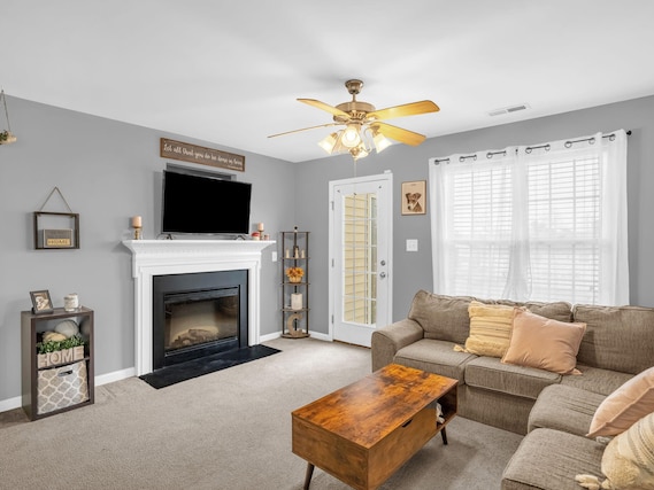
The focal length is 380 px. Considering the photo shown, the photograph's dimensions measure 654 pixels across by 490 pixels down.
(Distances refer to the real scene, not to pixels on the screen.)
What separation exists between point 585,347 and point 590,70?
6.46 ft

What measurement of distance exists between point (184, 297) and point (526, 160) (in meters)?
3.76

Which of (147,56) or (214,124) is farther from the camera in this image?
(214,124)

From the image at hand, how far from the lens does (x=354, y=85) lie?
8.98 ft

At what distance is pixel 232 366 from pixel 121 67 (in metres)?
2.93

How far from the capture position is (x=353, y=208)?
16.3 feet

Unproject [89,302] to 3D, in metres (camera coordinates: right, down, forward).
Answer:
(-2.18, 0.53, 3.52)

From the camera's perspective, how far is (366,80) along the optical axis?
2.75m

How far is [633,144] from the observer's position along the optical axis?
10.2ft

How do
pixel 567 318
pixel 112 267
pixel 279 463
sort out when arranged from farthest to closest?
pixel 112 267 → pixel 567 318 → pixel 279 463

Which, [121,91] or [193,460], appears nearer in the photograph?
[193,460]

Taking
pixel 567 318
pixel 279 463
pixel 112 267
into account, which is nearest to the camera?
pixel 279 463

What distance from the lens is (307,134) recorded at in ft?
13.6

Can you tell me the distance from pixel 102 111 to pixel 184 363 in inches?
103

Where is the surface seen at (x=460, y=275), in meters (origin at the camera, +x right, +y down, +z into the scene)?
(1.39, 0.32, 3.99)

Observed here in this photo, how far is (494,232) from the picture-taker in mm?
3776

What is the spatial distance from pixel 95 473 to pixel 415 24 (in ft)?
10.2

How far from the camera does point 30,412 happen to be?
115 inches

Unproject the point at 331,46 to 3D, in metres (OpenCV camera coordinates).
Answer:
(0.03, -1.18, 2.28)

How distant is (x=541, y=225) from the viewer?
3.52 meters

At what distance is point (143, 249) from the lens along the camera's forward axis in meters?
3.81

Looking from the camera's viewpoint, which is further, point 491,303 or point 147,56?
point 491,303

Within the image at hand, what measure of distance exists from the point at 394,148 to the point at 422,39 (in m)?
2.36
